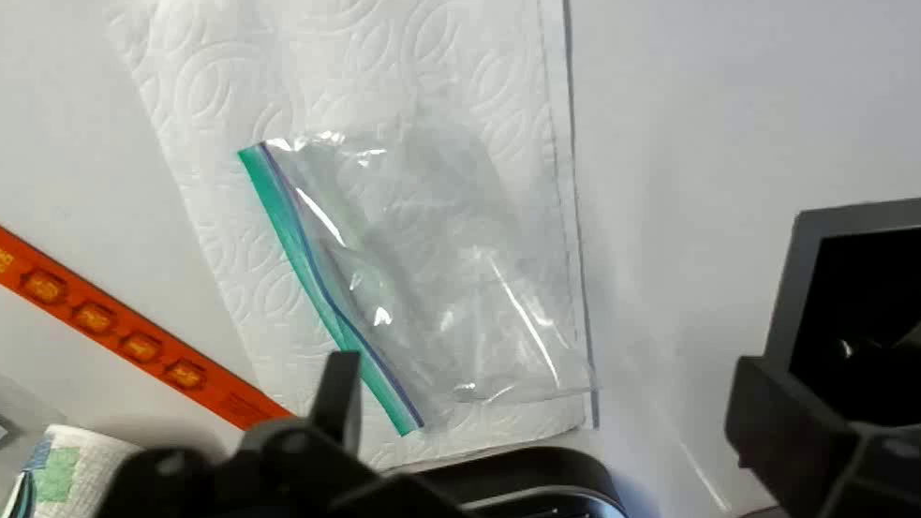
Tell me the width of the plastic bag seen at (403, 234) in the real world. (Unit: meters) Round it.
About 0.11 meters across.
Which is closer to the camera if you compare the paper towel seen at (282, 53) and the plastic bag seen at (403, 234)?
The paper towel is nearer the lens.
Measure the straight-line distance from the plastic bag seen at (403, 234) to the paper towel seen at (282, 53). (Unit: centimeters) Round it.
approx 10 centimeters
